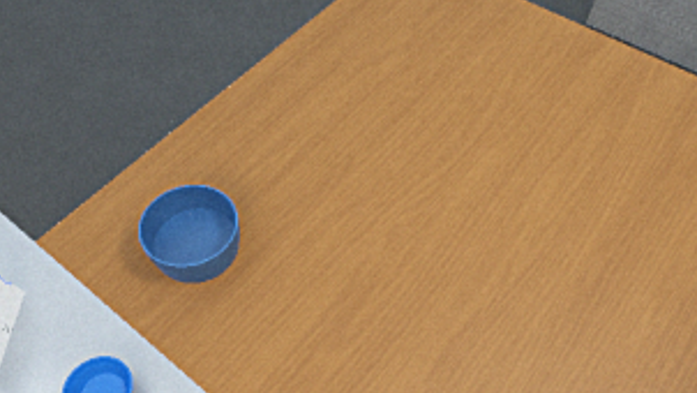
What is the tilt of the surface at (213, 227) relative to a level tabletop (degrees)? 1
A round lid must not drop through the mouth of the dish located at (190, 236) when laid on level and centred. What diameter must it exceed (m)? 0.082
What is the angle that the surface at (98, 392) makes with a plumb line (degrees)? 89
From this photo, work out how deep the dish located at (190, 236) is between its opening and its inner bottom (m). 0.030
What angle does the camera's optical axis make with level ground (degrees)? 53
